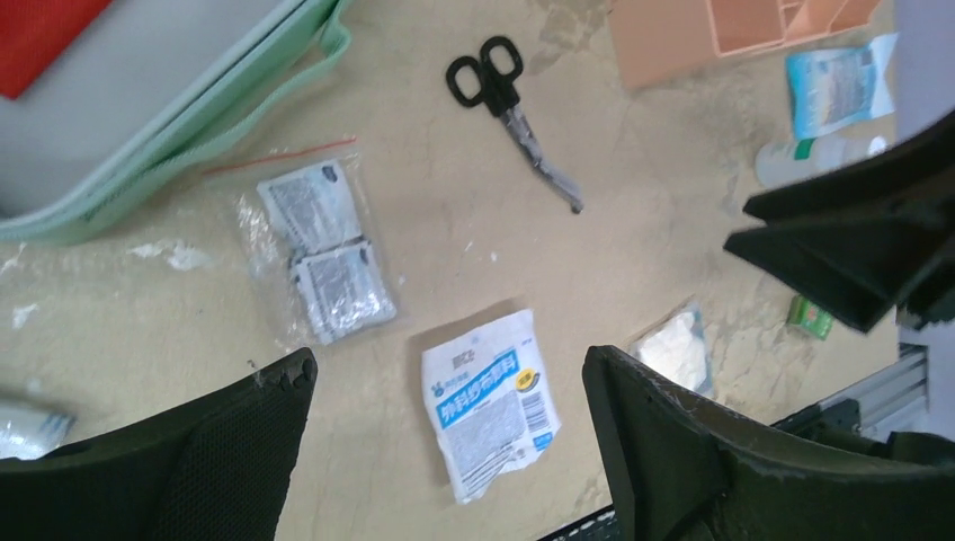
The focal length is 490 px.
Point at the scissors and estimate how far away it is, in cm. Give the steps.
Pixel: (499, 96)
Edges: (476, 58), (560, 196)
Apparent span = √((560 − 476)² + (196 − 58)²) = 162 px
True span ≈ 11.8 cm
Distance from the camera = focal length × true span / apparent span = 490 × 11.8 / 162 = 35.7 cm
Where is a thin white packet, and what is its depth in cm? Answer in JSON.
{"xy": [489, 405], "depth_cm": 33.7}
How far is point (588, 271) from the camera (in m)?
0.396
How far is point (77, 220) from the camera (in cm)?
18.5
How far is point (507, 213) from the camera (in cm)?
35.7
